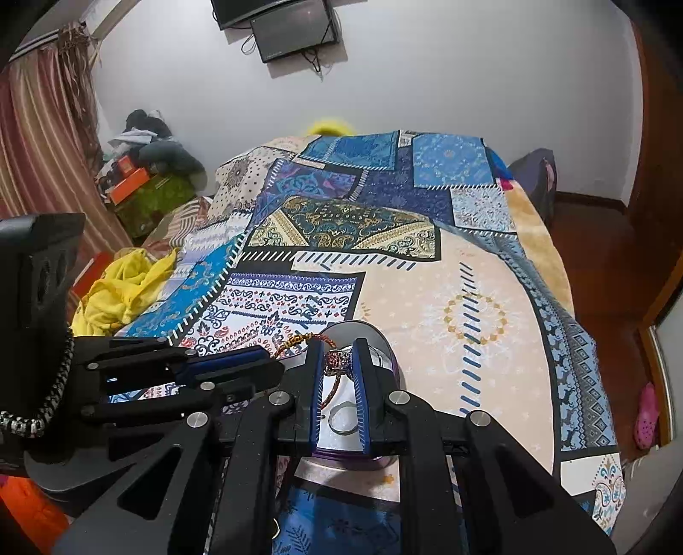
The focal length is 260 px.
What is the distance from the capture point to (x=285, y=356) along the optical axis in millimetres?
180

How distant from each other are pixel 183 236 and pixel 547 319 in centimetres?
110.6

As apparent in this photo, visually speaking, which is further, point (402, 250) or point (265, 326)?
point (402, 250)

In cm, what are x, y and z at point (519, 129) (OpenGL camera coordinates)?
(99.2, 80.9, -95.7)

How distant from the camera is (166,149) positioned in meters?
1.264

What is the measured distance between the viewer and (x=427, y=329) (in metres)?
0.194

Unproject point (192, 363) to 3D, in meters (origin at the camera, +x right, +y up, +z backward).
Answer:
(-0.077, -0.044, -0.126)

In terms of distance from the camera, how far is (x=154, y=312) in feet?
1.244

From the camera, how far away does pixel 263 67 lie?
1013 mm

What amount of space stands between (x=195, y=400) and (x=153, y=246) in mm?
1144

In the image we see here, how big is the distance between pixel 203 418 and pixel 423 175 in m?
0.618

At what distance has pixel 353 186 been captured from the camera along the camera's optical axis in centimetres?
57.3

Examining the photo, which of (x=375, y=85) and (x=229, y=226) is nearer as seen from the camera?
(x=229, y=226)

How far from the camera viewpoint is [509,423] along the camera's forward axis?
11.8 centimetres

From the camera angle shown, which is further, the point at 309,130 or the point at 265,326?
the point at 309,130

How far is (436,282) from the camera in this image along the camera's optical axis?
0.229m

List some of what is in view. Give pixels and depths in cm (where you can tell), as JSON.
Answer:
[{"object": "silver ring", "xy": [342, 419]}, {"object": "beaded ring", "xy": [338, 360]}, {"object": "tin", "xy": [375, 337], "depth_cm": 17.3}, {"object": "yellow cloth", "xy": [124, 290], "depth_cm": 51.9}]

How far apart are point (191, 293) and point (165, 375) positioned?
0.654ft
